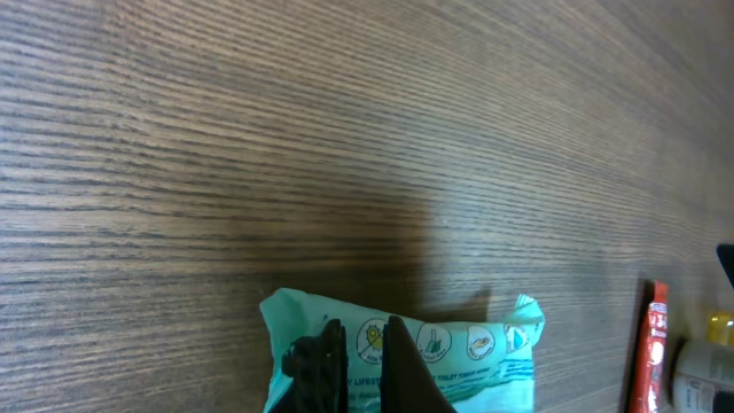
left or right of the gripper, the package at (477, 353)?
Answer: right
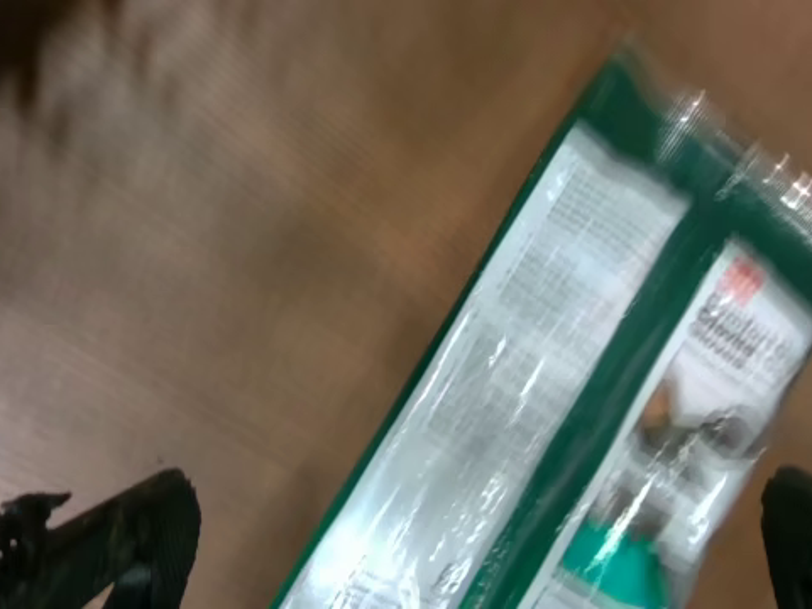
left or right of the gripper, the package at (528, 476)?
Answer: right
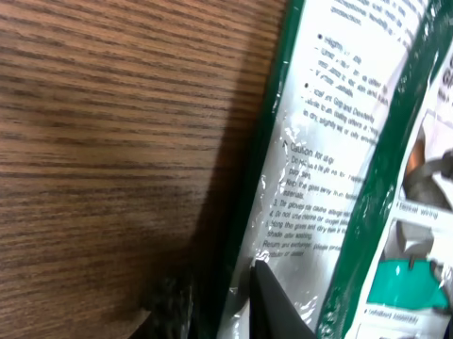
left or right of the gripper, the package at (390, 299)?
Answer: right
